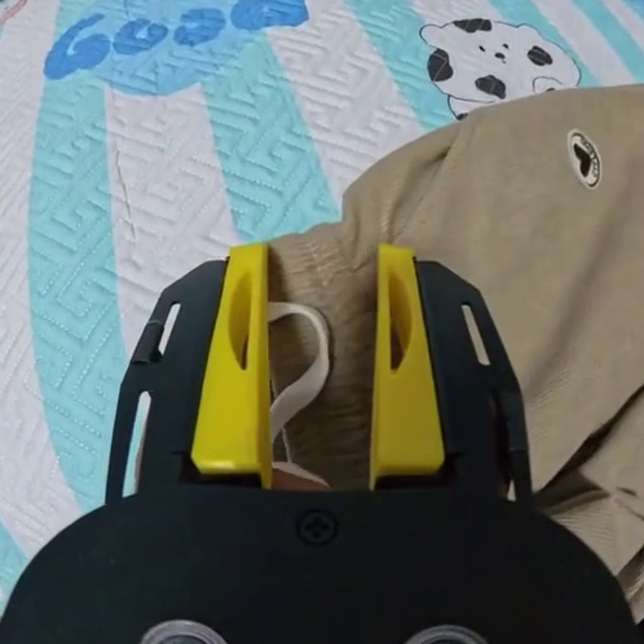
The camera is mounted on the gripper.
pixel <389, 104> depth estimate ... 22 centimeters
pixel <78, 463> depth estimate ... 18 centimeters
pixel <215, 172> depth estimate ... 21 centimeters
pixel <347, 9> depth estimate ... 23 centimeters
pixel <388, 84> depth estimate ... 22 centimeters
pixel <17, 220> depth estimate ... 19 centimeters
